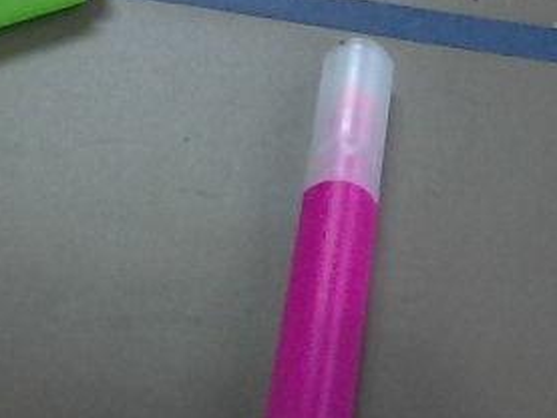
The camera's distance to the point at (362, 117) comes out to 19.6cm.
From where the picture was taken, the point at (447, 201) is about 20.0cm away.
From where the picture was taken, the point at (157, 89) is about 21.2cm away.
